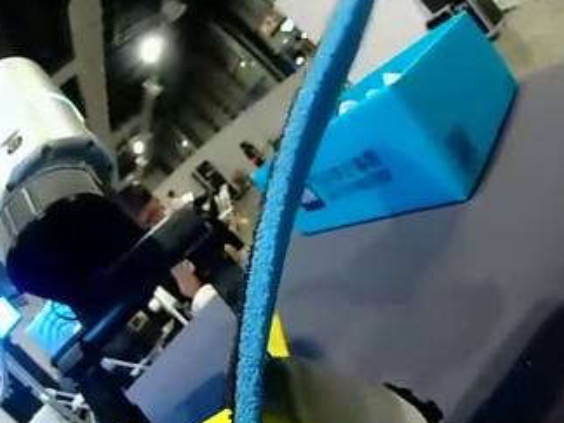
Question: How far does the spot at pixel column 502, row 174 lie from the point of view of this shot?
Answer: approx. 0.335 metres

Question: Say the depth of the spot at pixel column 526, row 67.
Answer: approx. 2.917 metres

Question: is the spot at pixel column 537, row 387 further away than 0.07 metres from cam
Answer yes or no.
Answer: yes

Question: From where this photo was taken, how far away is the spot at pixel column 201, row 46?
Answer: approx. 7.282 metres

Question: How far does the spot at pixel column 18, row 75 lie from the point of view of this shot?
Answer: approx. 0.255 metres

Question: How far back from the lens is the spot at pixel column 72, row 20?
Answer: approx. 4.615 metres

Question: Estimate depth: the spot at pixel column 429, row 382.
Answer: approx. 0.206 metres

